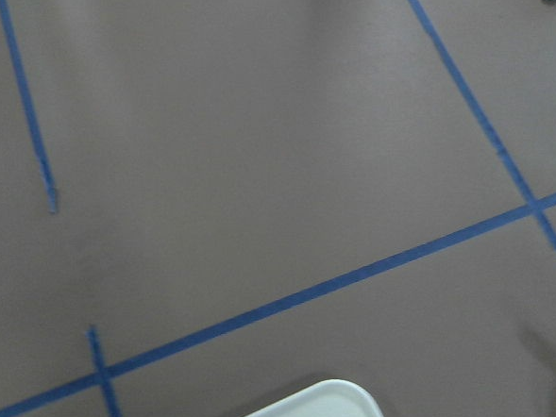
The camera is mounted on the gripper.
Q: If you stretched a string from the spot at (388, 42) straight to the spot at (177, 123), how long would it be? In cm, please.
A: around 21.9 cm
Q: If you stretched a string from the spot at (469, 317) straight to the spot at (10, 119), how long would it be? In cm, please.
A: around 44.9 cm
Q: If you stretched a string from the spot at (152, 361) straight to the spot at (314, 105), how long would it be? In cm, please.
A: around 26.6 cm
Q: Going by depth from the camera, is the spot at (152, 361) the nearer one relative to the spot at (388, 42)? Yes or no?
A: yes
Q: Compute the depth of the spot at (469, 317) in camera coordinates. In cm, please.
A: around 36.1 cm
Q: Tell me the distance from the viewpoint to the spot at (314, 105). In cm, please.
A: around 41.3 cm
